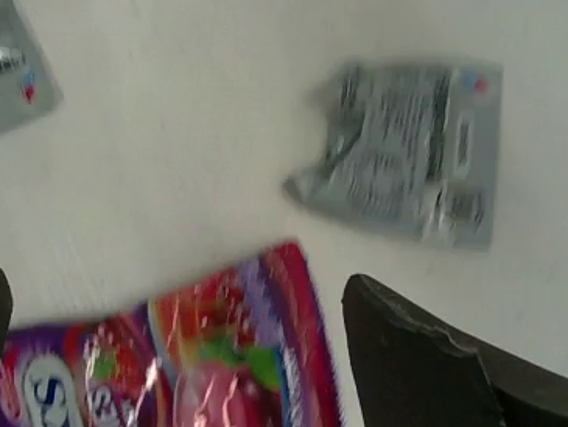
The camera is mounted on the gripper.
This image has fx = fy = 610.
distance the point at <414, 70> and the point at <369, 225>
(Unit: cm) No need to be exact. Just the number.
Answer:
8
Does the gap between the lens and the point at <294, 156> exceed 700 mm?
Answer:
No
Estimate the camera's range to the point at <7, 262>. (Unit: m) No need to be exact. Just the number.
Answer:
0.29
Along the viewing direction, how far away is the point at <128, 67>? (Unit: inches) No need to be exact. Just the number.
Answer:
12
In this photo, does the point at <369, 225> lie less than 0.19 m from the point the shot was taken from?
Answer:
No
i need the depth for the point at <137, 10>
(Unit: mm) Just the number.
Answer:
308
